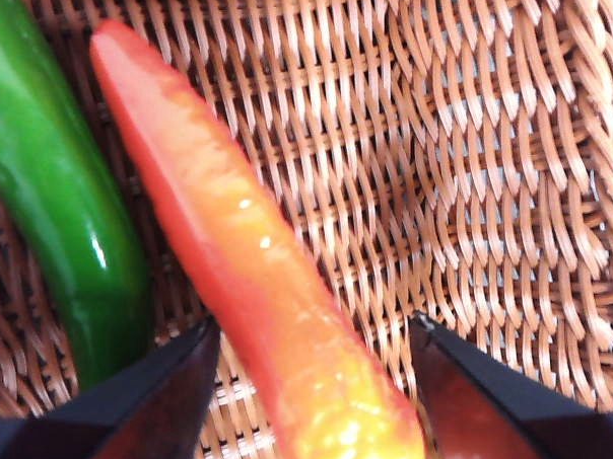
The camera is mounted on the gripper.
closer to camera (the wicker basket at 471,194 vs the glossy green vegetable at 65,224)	The glossy green vegetable.
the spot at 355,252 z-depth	156mm.
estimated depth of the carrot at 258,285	116mm.
